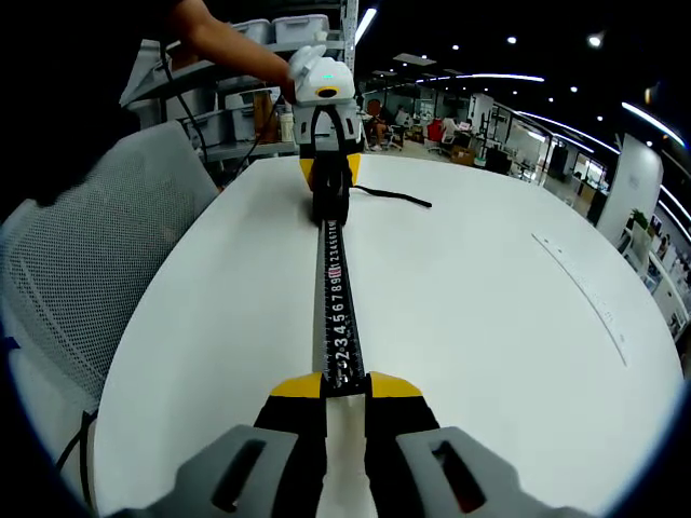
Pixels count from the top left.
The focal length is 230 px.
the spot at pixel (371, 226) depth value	28.8 cm
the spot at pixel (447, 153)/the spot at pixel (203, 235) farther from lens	The spot at pixel (447, 153)
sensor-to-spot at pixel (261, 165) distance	51.9 cm
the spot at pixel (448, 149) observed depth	412.2 cm
